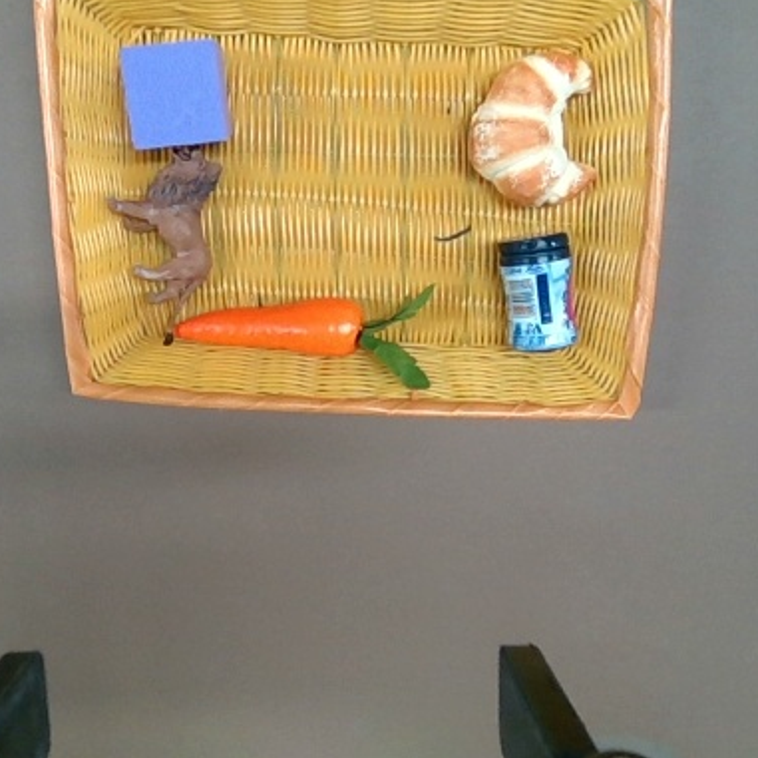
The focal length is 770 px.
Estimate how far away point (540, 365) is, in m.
0.564
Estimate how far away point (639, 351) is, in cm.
52.0
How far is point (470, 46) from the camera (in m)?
0.525
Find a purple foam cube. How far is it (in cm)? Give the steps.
Position in the image: (174, 82)
Edges: (170, 44), (181, 147)
Size in the image = √((181 - 170)² + (147 - 44)²) = 104 px
Actual size ≈ 6.2 cm
Distance from the camera = focal length × actual size / size in the image = 770 × 6.2 / 104 = 45.9 cm
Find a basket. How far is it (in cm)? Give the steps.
Position in the image: (365, 62)
Edges: (51, 178), (664, 192)
Size in the image = √((664 - 51)² + (192 - 178)²) = 613 px
Actual size ≈ 39.5 cm
Distance from the camera = focal length × actual size / size in the image = 770 × 39.5 / 613 = 49.6 cm
